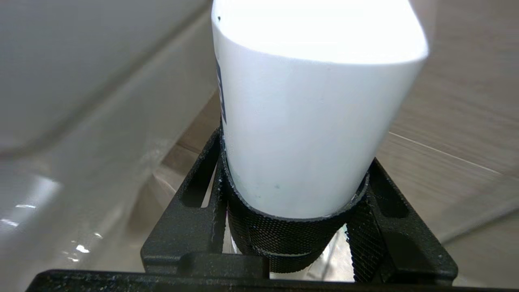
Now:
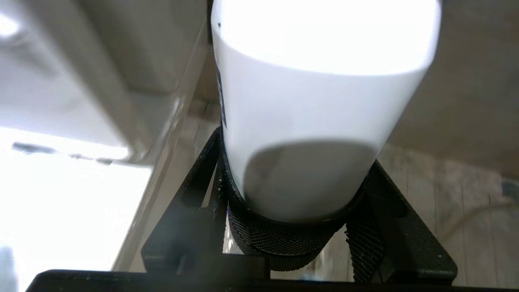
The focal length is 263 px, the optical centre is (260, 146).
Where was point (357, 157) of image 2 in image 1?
on the gripper
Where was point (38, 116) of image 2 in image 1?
out of view
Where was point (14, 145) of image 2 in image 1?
out of view
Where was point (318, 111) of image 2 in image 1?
moved
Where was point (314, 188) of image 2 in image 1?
on the gripper
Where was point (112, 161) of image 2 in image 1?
out of view
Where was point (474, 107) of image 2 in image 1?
out of view
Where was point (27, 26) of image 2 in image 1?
out of view
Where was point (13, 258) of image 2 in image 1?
out of view
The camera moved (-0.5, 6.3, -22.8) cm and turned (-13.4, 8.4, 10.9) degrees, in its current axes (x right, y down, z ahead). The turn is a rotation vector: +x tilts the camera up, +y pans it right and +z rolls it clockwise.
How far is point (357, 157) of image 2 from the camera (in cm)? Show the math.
In image 1: it moves with the camera, so can't triangulate
Depth by eye ≈ 6.3 cm
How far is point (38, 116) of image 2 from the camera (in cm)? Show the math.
In image 1: out of view, so can't triangulate
Depth by eye ≈ 20.7 cm
